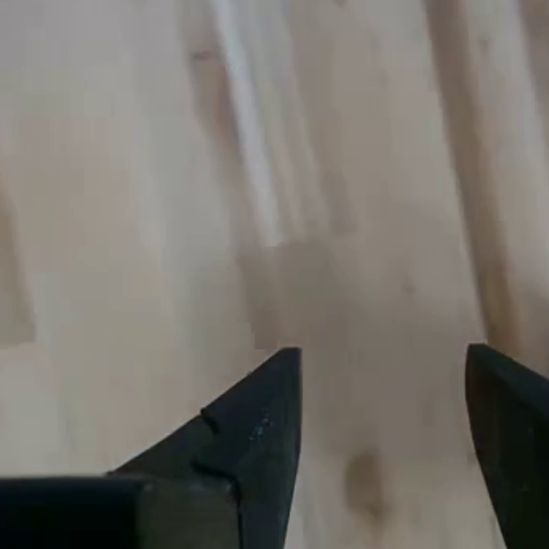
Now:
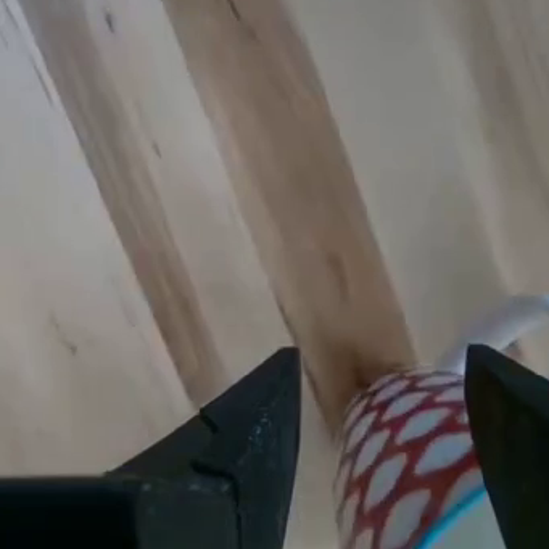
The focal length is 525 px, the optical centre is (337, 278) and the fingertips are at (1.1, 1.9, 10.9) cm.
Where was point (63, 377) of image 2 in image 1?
[396, 316]
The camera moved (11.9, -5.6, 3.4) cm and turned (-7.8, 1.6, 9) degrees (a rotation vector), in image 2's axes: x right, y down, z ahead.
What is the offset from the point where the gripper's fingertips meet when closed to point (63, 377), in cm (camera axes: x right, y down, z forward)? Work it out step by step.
In image 1: (396, 316)
Lens distortion: small
With the camera's turn undone = (396, 316) rotated by (7.8, -1.6, -9) degrees = (381, 236)
Shift in x = 381 - 63 = 318 px
Pixels from centre = 381 - 337 = 44 px
Depth = (focal length × move right - pixels from centre × move ahead) / shift = (525 × 11.9 - 44 × 3.4) / 318 = (6247.5 - 149.6) / 318 = 6097.9 / 318 = 19.2 cm
Right of the camera = (x - centre x) × depth / focal length = (63 - 337) × 19.2 / 525 = -10.0 cm
Down from the camera = (y - centre y) × depth / focal length = (377 - 278) × 19.2 / 525 = 3.6 cm
Offset = (right, down, depth) - fingertips = (-10.0, 3.6, 19.2) - (1.1, 1.9, 10.9) = (-11.1, 1.7, 8.3) cm
Between the fingers? no
